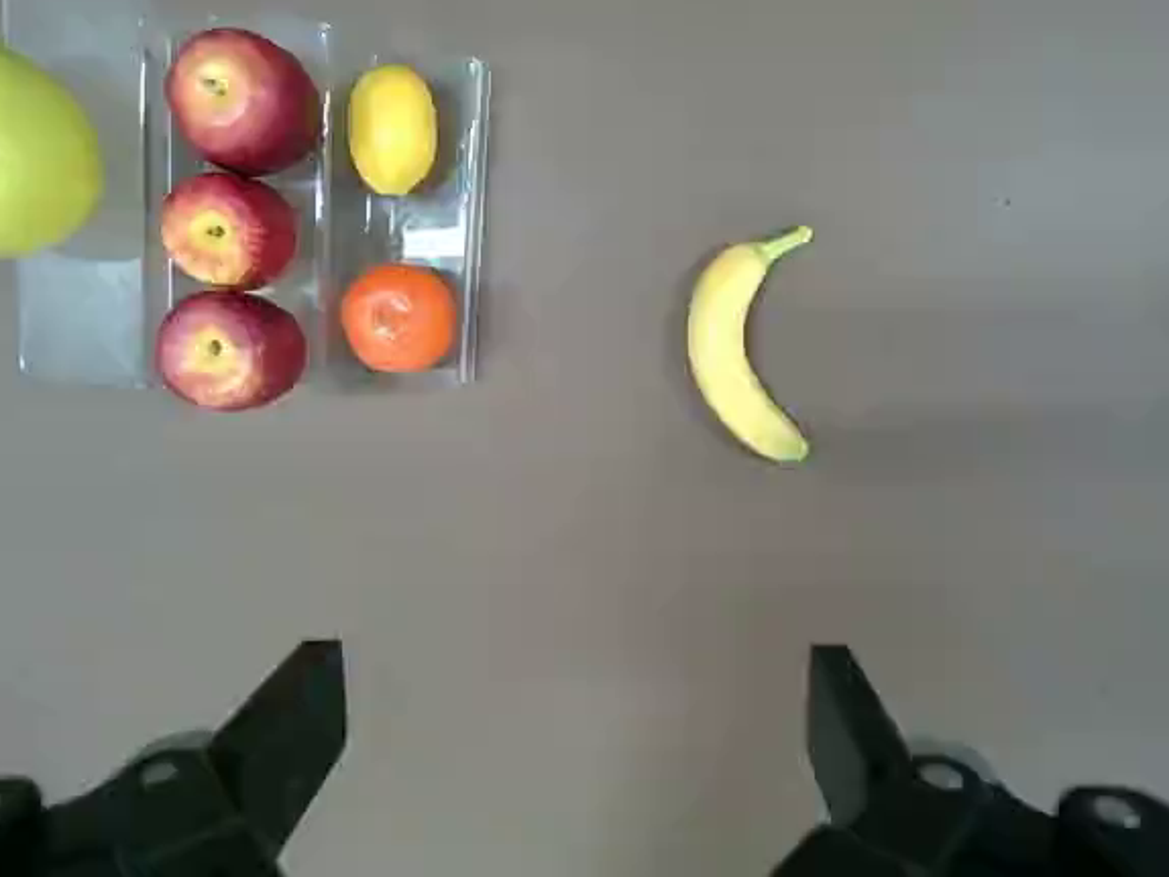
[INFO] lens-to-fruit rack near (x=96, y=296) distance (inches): 20.7
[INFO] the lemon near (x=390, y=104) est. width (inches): 2.2
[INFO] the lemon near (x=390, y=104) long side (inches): 3.2
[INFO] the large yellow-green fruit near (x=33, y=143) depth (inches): 15.0
